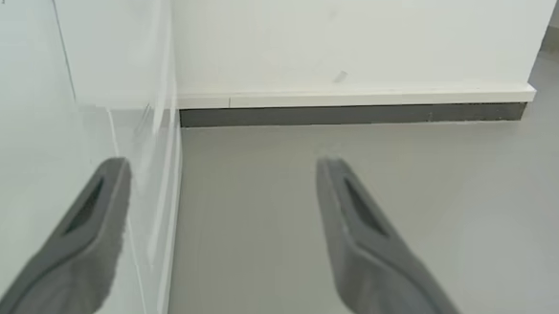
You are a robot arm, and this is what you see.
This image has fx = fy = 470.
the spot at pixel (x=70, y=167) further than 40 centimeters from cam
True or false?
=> false
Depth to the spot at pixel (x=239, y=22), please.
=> about 82.4 centimeters
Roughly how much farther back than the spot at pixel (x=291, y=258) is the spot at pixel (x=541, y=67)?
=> about 50.2 centimeters
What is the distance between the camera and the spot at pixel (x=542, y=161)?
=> about 90.8 centimeters
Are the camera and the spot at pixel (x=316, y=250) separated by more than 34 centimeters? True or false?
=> true
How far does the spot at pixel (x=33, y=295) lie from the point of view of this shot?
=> about 7.0 centimeters
